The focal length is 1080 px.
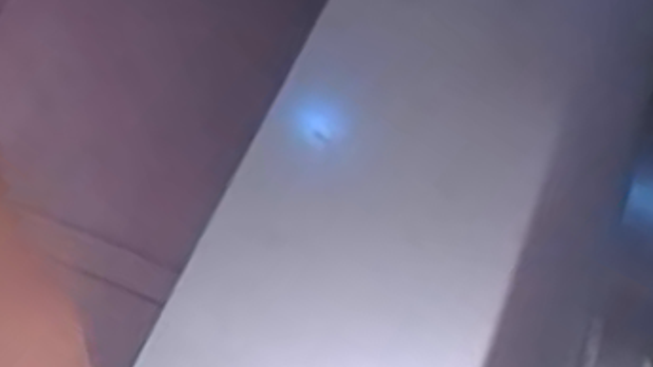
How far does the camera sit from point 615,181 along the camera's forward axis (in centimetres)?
121.8

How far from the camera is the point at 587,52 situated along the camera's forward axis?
121.3 centimetres

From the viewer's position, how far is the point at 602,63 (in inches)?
47.57

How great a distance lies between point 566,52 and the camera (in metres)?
1.23

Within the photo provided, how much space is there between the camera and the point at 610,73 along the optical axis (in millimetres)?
1208
